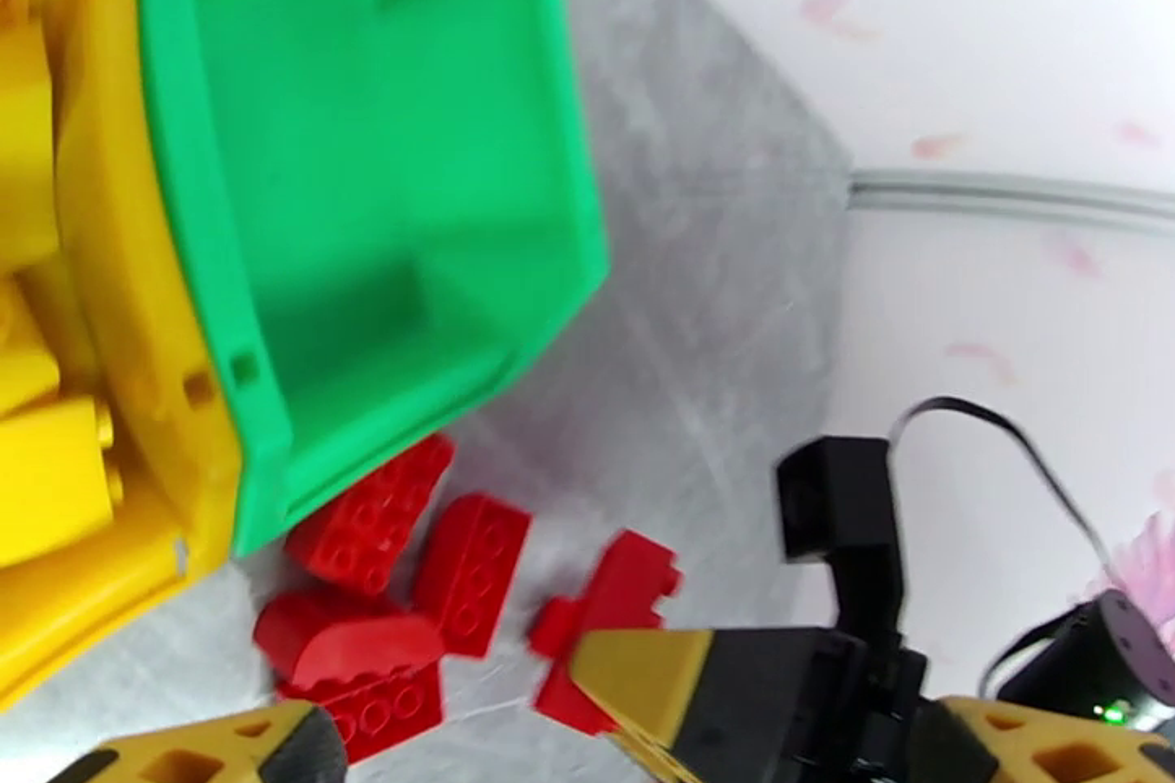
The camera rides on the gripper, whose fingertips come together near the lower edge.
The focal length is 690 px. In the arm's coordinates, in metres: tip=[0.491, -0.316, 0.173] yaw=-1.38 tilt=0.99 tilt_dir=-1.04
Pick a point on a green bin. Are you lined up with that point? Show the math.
Green bin: at (358, 112)
Where the gripper would land if it went straight down: (261, 544)
Offset right in the picture ≈ 0.059 m
Offset up in the picture ≈ 0.123 m
Picture right, in the arm's axes = (cos(yaw), sin(yaw)) = (cos(-1.38), sin(-1.38)) = (0.190, -0.982)
Picture up, in the arm's axes = (-sin(yaw), cos(yaw)) = (0.982, 0.190)
Move = offset right × picture right + offset up × picture up = 0.059 × (0.190, -0.982) + 0.123 × (0.982, 0.190) = (0.132, -0.035) m
Goal = tip + move = (0.491, -0.316) + (0.132, -0.035) = (0.623, -0.351) m
Length of the move = √(0.132² + (-0.035)²) = 0.137 m
Lined up (within 0.02 m)? 0.137 ≥ 0.02, so no
